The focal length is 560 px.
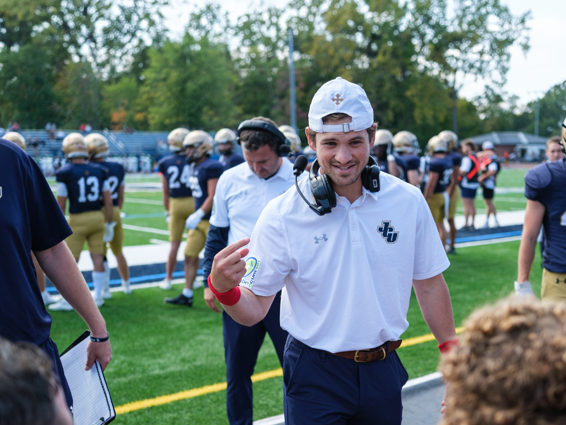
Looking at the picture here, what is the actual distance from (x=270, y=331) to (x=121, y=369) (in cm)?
231

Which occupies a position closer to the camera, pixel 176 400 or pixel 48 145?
pixel 176 400

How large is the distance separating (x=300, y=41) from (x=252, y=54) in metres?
5.64

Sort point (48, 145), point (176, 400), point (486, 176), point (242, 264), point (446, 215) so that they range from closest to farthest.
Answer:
point (242, 264)
point (176, 400)
point (446, 215)
point (486, 176)
point (48, 145)

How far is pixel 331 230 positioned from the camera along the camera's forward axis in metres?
2.42

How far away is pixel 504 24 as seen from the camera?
48019 millimetres

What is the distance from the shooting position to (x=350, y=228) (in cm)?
241

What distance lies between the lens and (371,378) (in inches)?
93.1

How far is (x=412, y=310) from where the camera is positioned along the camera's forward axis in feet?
23.7

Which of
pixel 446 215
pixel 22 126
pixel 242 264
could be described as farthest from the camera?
pixel 22 126

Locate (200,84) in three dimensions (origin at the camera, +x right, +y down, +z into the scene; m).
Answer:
(-6.76, -10.51, 46.85)

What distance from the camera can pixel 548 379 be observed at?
3.44 feet

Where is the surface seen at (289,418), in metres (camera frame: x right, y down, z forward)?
(0.03, 0.91, 2.49)

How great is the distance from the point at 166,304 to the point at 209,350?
6.96ft

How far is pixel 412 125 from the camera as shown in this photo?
5293cm

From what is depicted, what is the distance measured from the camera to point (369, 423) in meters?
2.38

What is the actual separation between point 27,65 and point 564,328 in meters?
58.3

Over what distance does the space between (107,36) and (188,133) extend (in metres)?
53.9

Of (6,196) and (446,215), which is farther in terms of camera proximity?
(446,215)

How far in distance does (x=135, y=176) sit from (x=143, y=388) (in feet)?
116

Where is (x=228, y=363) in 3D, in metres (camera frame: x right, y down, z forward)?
(-0.36, 1.01, 3.79)

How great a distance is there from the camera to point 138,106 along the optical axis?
174 feet
